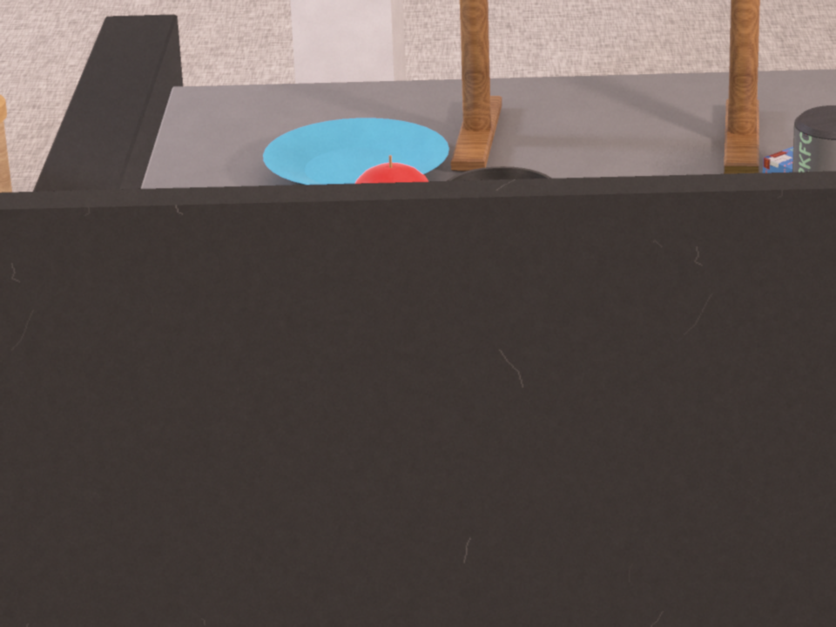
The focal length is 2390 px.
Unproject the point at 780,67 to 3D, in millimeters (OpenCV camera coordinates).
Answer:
(629, -426, 4150)

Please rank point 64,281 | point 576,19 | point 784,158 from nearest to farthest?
point 64,281 → point 784,158 → point 576,19

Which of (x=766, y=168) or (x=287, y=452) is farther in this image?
(x=766, y=168)

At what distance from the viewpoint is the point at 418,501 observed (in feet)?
3.720

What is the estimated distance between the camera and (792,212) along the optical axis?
106.6cm

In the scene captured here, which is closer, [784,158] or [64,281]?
[64,281]

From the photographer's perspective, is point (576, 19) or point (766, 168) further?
point (576, 19)

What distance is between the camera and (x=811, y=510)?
113.2 centimetres

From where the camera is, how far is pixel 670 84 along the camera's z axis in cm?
228.7

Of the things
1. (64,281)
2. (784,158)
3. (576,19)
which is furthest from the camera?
(576,19)

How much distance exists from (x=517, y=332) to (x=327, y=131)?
1.097 m

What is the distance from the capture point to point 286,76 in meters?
4.198

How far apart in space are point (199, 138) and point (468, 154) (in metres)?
0.263

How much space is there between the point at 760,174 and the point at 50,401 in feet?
1.127

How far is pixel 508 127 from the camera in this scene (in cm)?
220.2

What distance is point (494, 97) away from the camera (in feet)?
7.339

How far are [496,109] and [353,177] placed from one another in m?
0.185

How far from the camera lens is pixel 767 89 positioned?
89.27 inches

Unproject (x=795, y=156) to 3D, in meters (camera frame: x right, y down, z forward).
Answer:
(0.294, -0.122, 1.865)

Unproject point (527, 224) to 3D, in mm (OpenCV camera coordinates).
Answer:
(49, -40, 1071)

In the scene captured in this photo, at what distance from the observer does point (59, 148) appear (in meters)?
3.155

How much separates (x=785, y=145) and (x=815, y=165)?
294 mm

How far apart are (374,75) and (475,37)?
100.0 cm
